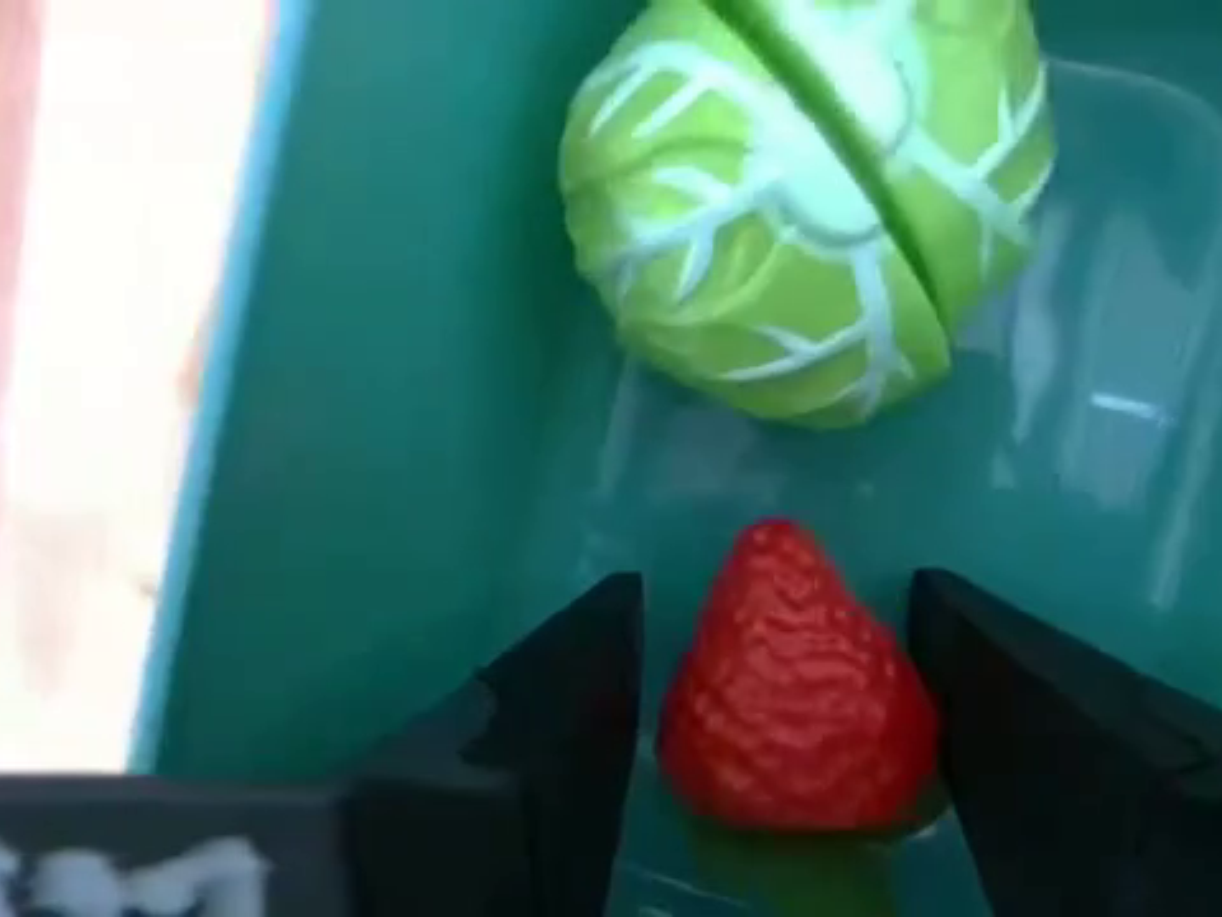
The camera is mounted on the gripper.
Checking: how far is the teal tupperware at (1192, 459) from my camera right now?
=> About 10.4 centimeters from the camera.
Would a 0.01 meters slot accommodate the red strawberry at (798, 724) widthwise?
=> No.
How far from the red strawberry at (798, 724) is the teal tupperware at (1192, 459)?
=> Straight line: 6.1 centimeters.
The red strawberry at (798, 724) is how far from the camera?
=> I'd say 8.9 centimeters.
